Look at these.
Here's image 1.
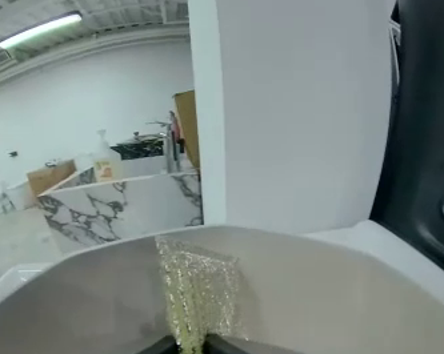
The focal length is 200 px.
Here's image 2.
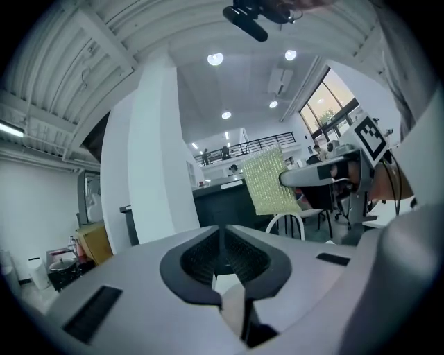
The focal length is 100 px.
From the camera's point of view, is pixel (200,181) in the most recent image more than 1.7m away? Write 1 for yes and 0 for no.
1
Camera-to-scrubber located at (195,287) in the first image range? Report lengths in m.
0.09
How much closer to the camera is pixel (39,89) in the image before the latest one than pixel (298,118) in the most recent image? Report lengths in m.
2.12
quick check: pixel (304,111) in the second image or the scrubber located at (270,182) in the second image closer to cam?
scrubber located at (270,182) in the second image
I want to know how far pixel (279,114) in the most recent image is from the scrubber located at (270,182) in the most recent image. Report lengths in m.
7.28
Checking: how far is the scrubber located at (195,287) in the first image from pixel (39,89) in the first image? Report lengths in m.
4.79
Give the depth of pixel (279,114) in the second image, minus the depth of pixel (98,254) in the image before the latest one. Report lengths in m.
5.29
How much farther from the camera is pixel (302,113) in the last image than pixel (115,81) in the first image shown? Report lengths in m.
1.46
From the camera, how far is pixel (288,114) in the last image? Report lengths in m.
5.13
